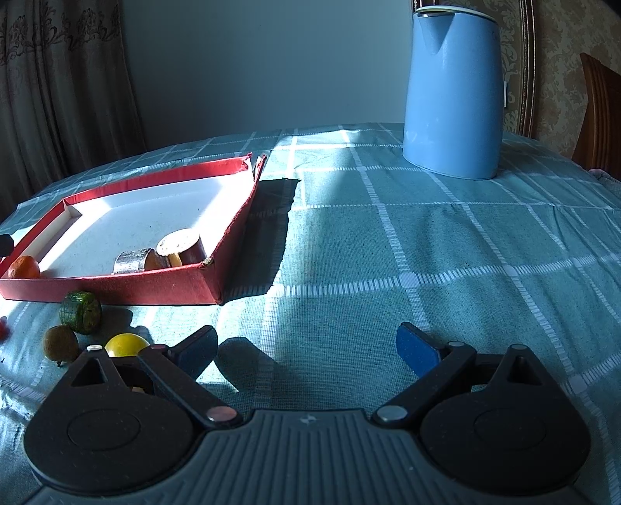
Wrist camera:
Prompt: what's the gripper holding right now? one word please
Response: nothing

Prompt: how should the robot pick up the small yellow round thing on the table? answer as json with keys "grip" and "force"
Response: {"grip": "close the fingers around its sides", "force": "gentle"}

Prompt: The green chunk located at x=81, y=312 to the blue kettle located at x=452, y=89, how far, in inches?
Response: 17in.

Prompt: nearer the camera? the green chunk located at x=81, y=312 or pixel x=228, y=154
Response: The green chunk located at x=81, y=312.

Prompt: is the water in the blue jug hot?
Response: can't tell from a photo

